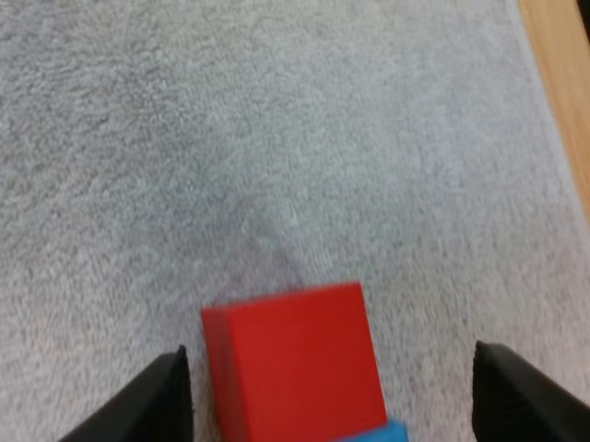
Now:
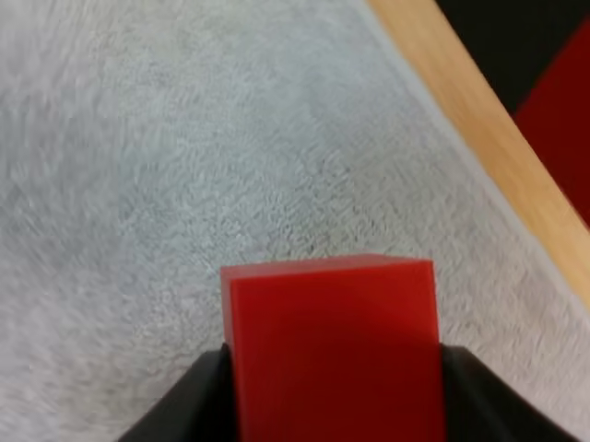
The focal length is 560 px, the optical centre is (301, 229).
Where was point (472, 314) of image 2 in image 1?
hidden
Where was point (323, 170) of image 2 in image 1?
[437, 173]
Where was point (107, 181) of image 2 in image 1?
[237, 100]
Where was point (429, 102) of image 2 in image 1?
[560, 152]
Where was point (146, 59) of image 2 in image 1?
[313, 6]
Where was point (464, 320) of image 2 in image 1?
hidden
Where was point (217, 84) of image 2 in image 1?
[368, 53]
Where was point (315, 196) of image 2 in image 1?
[421, 194]
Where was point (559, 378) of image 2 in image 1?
out of view
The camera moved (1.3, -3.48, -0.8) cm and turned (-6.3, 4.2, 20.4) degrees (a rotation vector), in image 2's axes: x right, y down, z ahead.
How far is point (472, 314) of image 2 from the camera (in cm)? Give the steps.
In image 1: hidden, so can't triangulate
Depth ~ 23.6 cm
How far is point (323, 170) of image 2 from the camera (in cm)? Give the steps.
In image 1: (437, 173)
Lens distortion: small
Without the rotation = (437, 173) rotated by (6.3, -4.2, -20.4) degrees = (358, 75)
Parallax in y = 75 - 170 = -95 px
Pixels from centre = 75 - 229 = -154 px
Depth = (focal length * move down - pixels from centre * move ahead) / parallax = (560 * (-3.48) - (-154) * (-0.8)) / (-95) = (-1948.8 - 123.2) / (-95) = -2072 / (-95) = 21.8 cm
